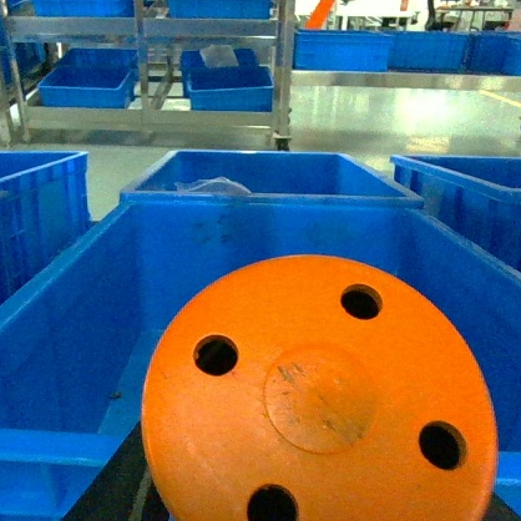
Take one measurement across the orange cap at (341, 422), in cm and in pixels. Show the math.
Actual size ≈ 4.6 cm
Edges: (142, 422), (494, 422)
Apparent size = 494 - 142 = 352 px
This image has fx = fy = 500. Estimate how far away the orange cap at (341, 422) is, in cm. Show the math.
Depth = focal length × actual size / apparent size = 500 × 4.6 / 352 = 6.5 cm
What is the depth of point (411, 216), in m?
0.523
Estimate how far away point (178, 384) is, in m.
0.067
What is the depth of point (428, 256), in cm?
47.2
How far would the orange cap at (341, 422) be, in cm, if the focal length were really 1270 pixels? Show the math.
Depth = focal length × actual size / apparent size = 1270 × 4.6 / 352 = 16.6 cm
